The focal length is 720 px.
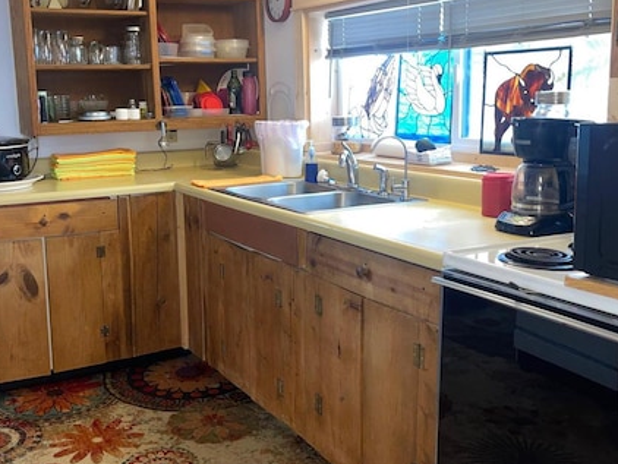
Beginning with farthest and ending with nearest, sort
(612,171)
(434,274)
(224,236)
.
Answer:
(224,236)
(434,274)
(612,171)

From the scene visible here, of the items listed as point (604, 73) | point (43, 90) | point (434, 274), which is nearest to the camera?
point (434, 274)

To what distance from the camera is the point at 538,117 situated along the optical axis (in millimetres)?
1963

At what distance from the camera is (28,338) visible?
120 inches

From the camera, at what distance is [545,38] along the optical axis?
2.37 m

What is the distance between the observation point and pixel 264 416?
2.88 meters

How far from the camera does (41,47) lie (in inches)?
127

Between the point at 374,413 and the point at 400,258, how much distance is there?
492 millimetres

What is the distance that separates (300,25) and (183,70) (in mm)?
730

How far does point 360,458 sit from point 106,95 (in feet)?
7.56

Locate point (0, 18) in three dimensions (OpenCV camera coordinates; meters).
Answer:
(-1.47, -1.02, 3.35)

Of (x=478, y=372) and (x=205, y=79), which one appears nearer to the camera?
(x=478, y=372)

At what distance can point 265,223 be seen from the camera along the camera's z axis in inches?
100

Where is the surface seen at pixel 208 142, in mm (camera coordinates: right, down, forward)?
(-551, -491, 3928)

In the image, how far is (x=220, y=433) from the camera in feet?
8.97

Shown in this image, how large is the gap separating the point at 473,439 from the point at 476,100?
1453 mm

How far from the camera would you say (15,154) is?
3046 mm

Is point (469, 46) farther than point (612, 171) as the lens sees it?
Yes

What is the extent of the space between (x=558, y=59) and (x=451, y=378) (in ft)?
4.08

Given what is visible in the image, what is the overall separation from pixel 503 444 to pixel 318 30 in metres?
2.32

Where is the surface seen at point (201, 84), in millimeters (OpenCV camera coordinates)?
(-566, -777, 3746)

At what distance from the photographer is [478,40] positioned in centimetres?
261

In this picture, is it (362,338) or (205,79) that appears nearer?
(362,338)
